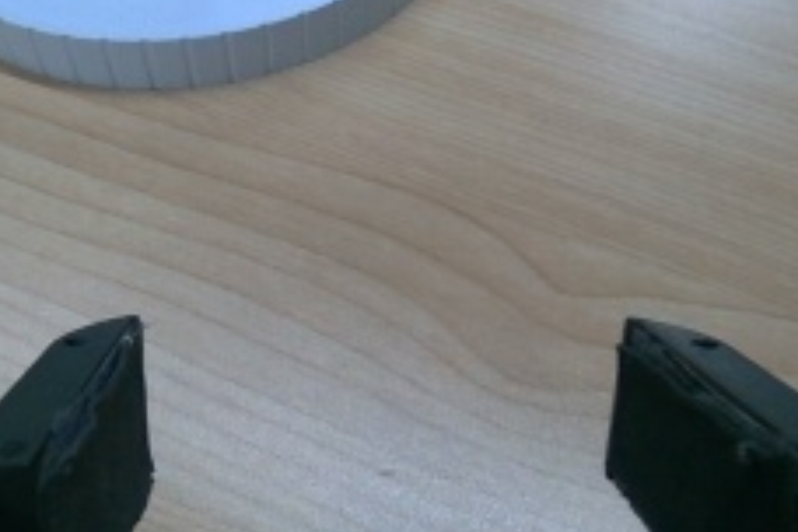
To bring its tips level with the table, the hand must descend 4 centimeters.
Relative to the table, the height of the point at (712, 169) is 0 centimeters.
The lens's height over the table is 14 centimeters.
